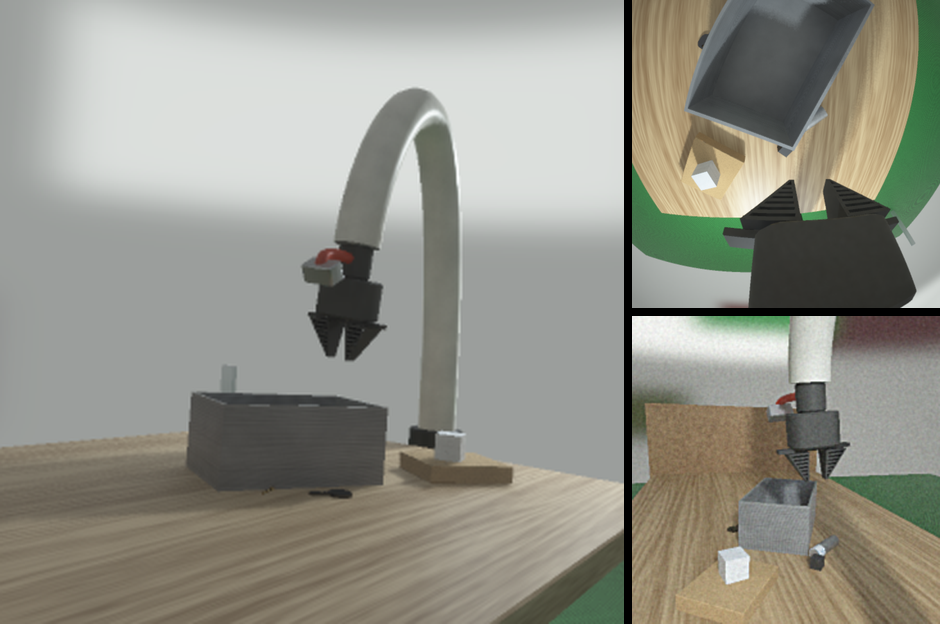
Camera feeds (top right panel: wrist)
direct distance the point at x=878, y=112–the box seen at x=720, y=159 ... 29.5 cm
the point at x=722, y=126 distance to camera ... 22.2 cm
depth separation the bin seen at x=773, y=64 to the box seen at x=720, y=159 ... 4.5 cm
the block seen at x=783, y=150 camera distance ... 23.9 cm
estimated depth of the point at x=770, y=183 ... 29.5 cm
